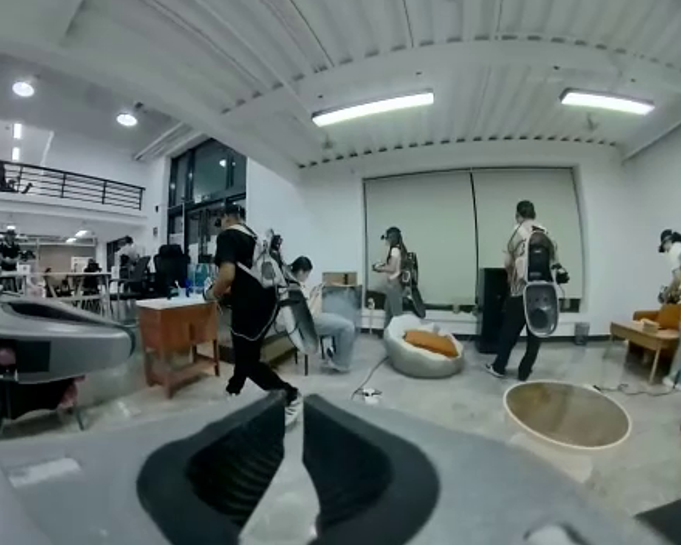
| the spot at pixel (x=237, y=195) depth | 4.95 m |
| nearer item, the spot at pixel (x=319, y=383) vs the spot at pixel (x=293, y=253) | The spot at pixel (x=319, y=383) |
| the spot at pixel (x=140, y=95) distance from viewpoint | 1.30 m |
